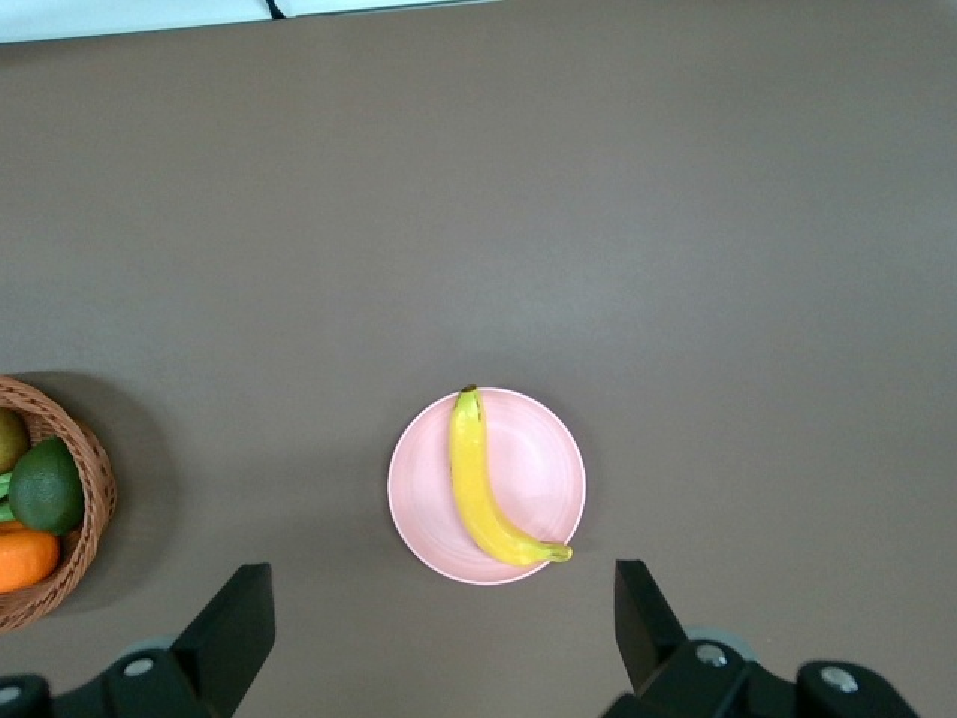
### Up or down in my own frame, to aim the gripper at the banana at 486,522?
Down.

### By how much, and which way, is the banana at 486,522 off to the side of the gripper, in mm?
Right by 19 mm.

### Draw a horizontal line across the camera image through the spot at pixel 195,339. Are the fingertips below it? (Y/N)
Y.

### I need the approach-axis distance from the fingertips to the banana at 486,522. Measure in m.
0.392 m.

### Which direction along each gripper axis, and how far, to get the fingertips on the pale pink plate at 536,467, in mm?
Right by 70 mm, down by 99 mm, forward by 423 mm.

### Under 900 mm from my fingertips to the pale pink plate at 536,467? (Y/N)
Y.

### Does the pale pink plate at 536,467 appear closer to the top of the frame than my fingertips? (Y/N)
Y.

